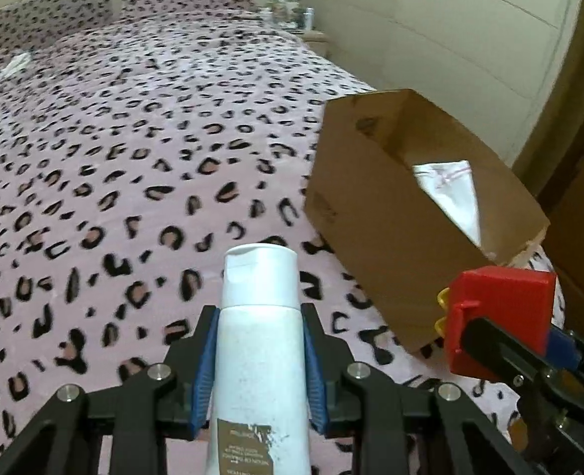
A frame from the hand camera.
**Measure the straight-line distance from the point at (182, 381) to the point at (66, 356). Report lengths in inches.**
about 10.8 in

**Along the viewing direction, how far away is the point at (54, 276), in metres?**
about 0.282 m

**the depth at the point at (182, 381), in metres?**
about 0.074 m

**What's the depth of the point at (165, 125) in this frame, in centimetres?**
about 48.9 cm

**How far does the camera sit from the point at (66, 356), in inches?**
about 9.4 in

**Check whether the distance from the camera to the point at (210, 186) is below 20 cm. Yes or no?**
no

